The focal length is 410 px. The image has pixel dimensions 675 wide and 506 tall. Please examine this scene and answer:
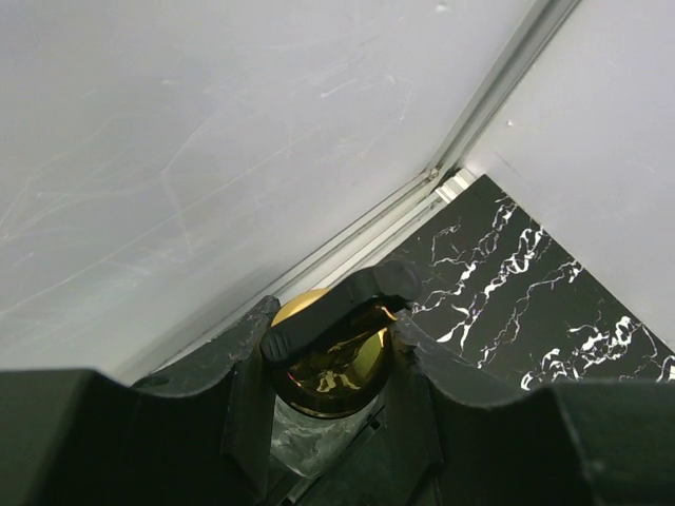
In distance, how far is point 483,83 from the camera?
46.3 cm

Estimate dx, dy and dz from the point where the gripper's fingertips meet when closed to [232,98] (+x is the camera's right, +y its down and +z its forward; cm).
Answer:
(-4.8, -9.4, 4.3)

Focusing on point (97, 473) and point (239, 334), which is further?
point (239, 334)

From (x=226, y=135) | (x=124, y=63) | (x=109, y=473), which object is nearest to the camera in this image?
(x=109, y=473)

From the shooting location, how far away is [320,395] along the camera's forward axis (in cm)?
11.1

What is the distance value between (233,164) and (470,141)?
1.337ft

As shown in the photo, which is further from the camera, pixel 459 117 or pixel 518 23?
pixel 459 117

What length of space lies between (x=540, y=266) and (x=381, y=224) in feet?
0.709

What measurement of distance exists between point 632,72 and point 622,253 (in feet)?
0.710

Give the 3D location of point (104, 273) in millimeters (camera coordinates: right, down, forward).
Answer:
(-131, 9, 229)

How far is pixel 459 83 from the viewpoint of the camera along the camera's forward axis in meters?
0.409

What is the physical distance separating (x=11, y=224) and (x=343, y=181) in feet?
0.907

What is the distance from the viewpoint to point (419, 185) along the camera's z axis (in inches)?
23.73

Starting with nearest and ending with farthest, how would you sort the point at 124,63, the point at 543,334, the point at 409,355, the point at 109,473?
1. the point at 109,473
2. the point at 409,355
3. the point at 124,63
4. the point at 543,334

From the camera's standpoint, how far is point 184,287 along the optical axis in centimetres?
32.0

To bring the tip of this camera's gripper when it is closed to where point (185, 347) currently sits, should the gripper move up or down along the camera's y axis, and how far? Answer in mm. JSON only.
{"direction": "down", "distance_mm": 79}

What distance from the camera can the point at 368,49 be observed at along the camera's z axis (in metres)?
0.242

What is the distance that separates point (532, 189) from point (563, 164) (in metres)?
0.059

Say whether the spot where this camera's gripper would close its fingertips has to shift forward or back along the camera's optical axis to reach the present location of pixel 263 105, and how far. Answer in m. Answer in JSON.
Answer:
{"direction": "forward", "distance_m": 0.065}

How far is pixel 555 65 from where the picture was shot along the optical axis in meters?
0.430

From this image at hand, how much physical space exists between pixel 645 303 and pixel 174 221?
1.844 ft

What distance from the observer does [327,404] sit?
0.362ft

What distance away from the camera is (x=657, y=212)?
440 millimetres

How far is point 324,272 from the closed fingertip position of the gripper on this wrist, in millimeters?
365

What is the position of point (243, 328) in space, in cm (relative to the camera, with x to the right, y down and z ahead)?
(-2.6, 1.9, 11.1)

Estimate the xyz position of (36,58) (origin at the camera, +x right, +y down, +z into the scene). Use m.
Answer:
(-0.089, -0.059, 0.120)

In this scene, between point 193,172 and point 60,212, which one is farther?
point 193,172
